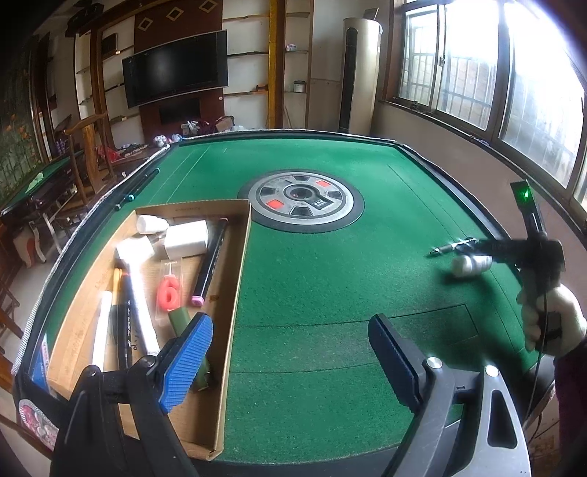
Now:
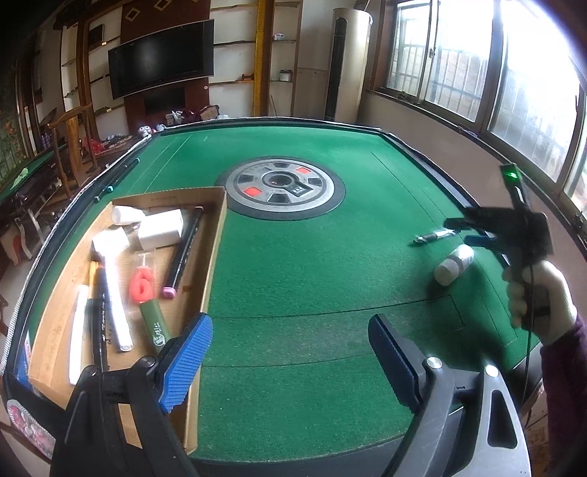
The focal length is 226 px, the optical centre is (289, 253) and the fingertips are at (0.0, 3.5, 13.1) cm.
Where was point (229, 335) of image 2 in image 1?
[257, 343]
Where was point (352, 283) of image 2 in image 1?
[373, 294]
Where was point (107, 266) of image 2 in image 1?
[132, 273]
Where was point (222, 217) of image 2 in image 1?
[248, 229]
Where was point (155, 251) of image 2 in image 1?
[181, 260]
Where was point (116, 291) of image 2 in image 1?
[142, 298]
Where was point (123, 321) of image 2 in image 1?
[149, 327]
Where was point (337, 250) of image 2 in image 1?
[358, 262]
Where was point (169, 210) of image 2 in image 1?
[194, 221]
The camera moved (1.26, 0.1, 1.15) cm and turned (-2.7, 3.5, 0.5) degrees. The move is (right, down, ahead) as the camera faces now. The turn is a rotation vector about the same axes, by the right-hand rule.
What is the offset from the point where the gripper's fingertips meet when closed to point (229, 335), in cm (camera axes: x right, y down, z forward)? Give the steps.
Same point in image 1: (257, 343)
Lens distortion: too large to triangulate
Estimated depth ≈ 19.3 cm
Right of the camera ≈ -5.5 cm
Down from the camera ≈ 7.5 cm
From the fingertips = (right, down, depth) - fingertips = (-5.5, 7.5, 19.3) - (0.0, 3.5, 13.1) = (-5.5, 4.0, 6.2) cm
Between the fingers? no
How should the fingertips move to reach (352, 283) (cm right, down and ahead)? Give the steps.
Same point in image 1: (373, 294)
Lens distortion: small
With the camera's turn undone = (373, 294) rotated by (2.7, -3.5, -0.5) degrees = (357, 282)
Parallax in x = 357 - 352 = 5 px, too small to triangulate
Estimated depth ≈ 24.4 cm
Right of the camera ≈ 7.0 cm
Down from the camera ≈ 3.3 cm
From the fingertips = (right, down, depth) - fingertips = (7.0, 3.3, 24.4) - (0.0, 3.5, 13.1) = (7.0, -0.2, 11.3) cm
Between the fingers? no
